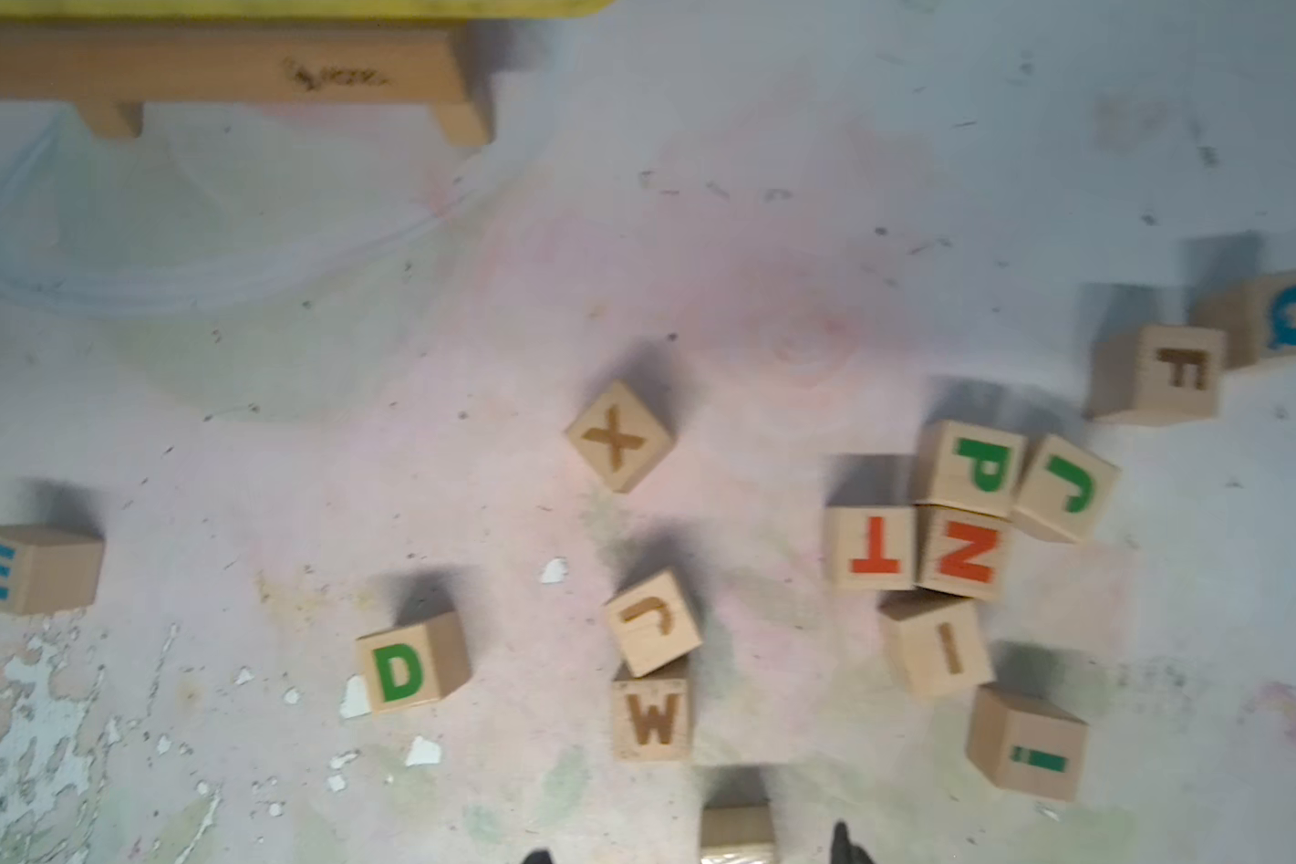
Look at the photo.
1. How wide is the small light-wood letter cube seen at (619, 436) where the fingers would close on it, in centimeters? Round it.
Something like 3 centimeters.
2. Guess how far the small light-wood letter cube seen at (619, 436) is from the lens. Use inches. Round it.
I'd estimate 9 inches.
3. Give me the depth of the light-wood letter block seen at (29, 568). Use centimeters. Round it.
Roughly 25 centimeters.
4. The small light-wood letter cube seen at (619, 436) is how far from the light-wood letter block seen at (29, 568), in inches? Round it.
I'd say 10 inches.
